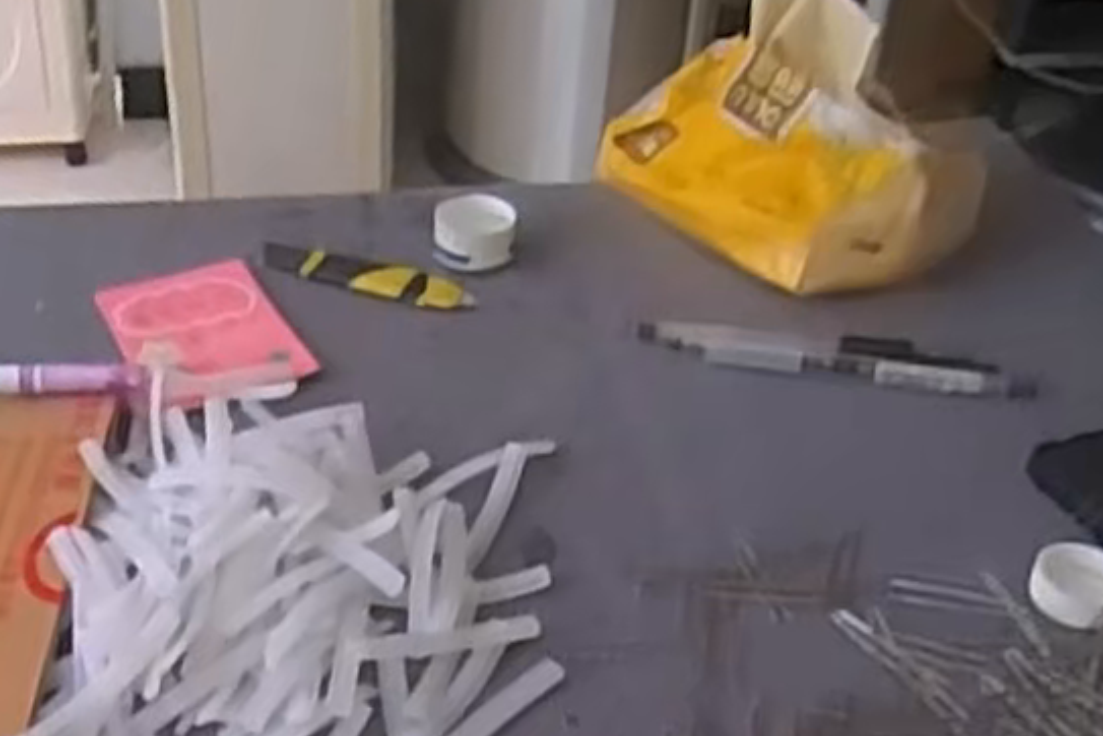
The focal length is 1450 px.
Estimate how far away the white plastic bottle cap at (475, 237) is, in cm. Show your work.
Edge pixels: (432, 232), (516, 232)
Physical size across the line of sight: about 3.9 cm
Apparent size = 516 - 432 = 84 px
Distance from the camera = focal length * physical size / apparent size = 1450 * 3.9 / 84 = 67.3 cm
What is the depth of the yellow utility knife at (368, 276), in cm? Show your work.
Edge pixels: (262, 253), (474, 299)
Physical size across the line of sight: about 9.9 cm
Apparent size = sqrt((474 - 262)^2 + (299 - 253)^2) = 217 px
Distance from the camera = focal length * physical size / apparent size = 1450 * 9.9 / 217 = 66.2 cm
